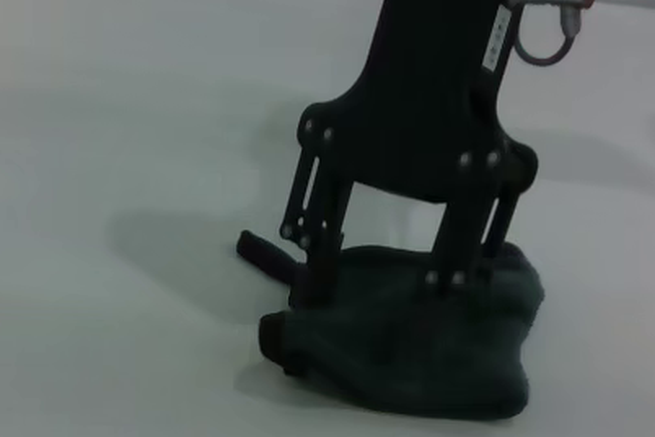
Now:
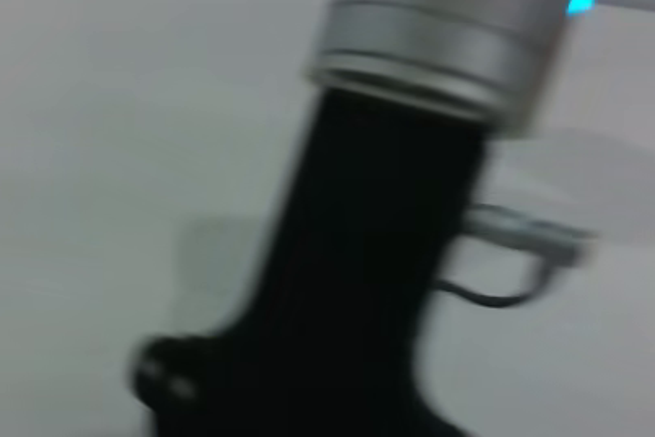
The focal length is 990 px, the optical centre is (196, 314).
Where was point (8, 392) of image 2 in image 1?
[7, 389]
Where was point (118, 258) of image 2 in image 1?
[111, 258]
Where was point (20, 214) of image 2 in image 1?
[16, 217]
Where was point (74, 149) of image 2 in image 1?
[67, 152]
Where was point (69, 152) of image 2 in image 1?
[62, 155]
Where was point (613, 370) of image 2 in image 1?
[590, 356]
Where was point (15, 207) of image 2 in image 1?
[11, 211]
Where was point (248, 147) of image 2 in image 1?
[237, 147]
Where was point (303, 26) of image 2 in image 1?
[291, 26]
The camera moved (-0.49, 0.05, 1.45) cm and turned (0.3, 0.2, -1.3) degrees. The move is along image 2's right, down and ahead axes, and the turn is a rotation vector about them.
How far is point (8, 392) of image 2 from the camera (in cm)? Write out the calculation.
Match in image 1: (7, 389)
Lens distortion: small
Without the rotation = (7, 389) rotated by (-0.3, -0.2, 1.3) degrees = (2, 390)
Disparity in x = 2 − 8 = -6 px, too small to triangulate
Depth by eye ≈ 36.2 cm
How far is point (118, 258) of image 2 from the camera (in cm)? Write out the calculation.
Match in image 1: (111, 258)
Lens distortion: small
Without the rotation = (111, 258) rotated by (-0.3, -0.2, 1.3) degrees = (109, 261)
Disparity in x = 109 − 118 = -9 px, too small to triangulate
Depth by eye ≈ 44.0 cm
